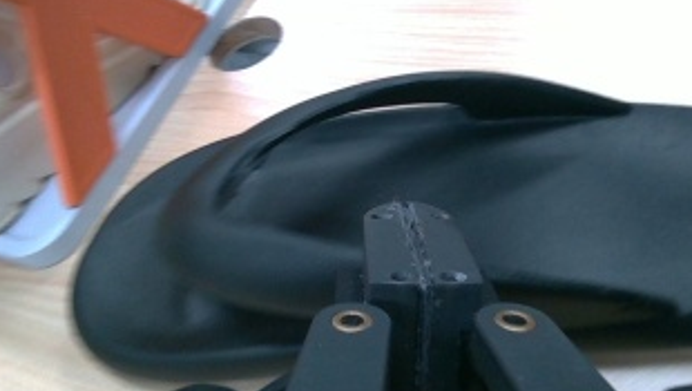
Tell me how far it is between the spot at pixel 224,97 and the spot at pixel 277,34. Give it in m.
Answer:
0.057m
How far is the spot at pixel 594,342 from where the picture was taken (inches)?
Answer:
6.0in
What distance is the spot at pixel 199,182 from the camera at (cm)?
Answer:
16.5cm
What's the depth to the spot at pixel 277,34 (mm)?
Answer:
308mm
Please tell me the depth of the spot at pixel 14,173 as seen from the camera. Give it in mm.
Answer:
244mm
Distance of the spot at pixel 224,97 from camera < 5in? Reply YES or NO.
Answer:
NO
